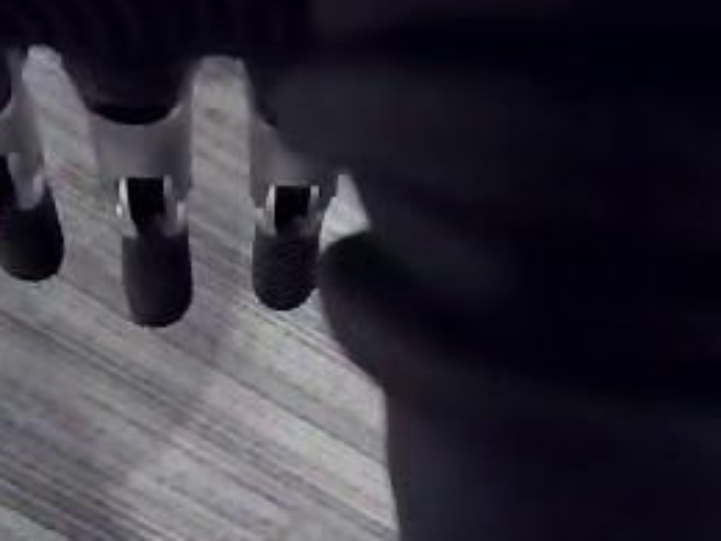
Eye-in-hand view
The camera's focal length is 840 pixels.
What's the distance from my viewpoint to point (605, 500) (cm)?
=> around 6.3 cm
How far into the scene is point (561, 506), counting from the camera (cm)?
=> around 6.4 cm
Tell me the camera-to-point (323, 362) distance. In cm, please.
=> around 64.1 cm
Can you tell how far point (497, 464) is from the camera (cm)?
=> around 6.3 cm
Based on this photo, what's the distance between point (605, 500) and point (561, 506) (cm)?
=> around 0.3 cm
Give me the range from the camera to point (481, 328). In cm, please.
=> around 5.9 cm
